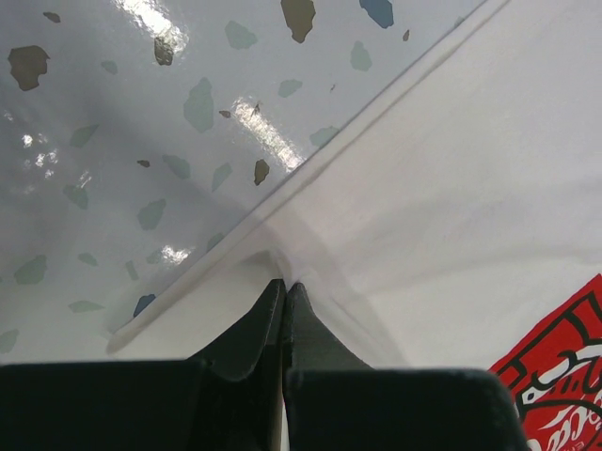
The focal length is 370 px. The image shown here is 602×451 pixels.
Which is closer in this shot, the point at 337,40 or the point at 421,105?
the point at 337,40

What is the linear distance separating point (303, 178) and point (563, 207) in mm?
187

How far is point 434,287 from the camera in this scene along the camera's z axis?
0.235 metres

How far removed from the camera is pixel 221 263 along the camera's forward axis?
0.186 m

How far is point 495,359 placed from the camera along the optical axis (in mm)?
278

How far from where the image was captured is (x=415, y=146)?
7.77 inches

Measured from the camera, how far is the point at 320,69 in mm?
169

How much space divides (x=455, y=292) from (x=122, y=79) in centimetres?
22.3

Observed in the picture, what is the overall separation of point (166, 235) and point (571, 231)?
0.875ft

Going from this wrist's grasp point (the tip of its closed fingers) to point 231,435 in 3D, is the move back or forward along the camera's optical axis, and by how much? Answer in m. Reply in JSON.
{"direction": "back", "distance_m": 0.096}

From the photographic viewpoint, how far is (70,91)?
0.471 feet

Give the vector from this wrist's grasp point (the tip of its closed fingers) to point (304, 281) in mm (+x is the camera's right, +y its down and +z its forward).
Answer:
(7, 5, 56)

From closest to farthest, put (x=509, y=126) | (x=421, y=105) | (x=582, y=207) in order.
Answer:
(x=421, y=105)
(x=509, y=126)
(x=582, y=207)

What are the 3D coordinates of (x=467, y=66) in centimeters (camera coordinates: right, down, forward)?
(8.5, -8.5, 19.1)

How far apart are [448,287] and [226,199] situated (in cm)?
15.4

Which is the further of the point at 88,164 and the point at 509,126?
the point at 509,126

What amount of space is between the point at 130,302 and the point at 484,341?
0.785 ft

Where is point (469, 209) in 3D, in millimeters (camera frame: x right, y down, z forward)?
(99, -12, 223)

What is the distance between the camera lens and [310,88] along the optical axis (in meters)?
0.171

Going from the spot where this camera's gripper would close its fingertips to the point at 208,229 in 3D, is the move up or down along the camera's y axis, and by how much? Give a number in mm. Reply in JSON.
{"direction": "up", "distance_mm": 24}

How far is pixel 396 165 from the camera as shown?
0.649 ft

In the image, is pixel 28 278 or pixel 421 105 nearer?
pixel 28 278

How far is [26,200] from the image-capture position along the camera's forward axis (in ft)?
0.499

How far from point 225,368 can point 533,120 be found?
0.228 meters

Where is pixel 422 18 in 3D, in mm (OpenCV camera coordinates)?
(56, -102, 176)

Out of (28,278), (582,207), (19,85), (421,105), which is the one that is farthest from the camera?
(582,207)

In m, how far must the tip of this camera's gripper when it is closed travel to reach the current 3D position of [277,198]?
0.054
